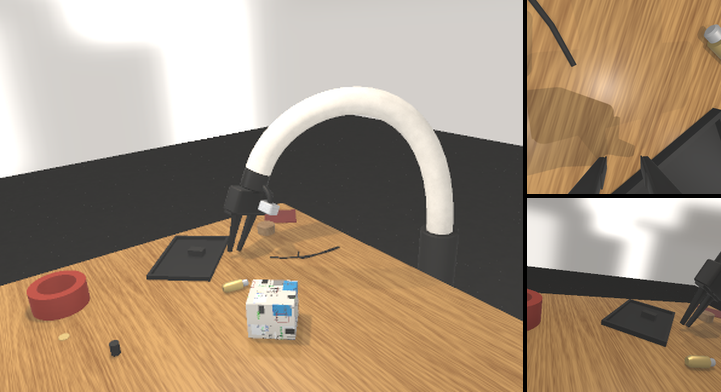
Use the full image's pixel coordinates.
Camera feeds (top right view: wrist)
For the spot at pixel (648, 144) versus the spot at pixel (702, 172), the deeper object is the spot at pixel (702, 172).
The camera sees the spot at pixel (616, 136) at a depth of 5 in.
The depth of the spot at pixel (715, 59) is 6 in.
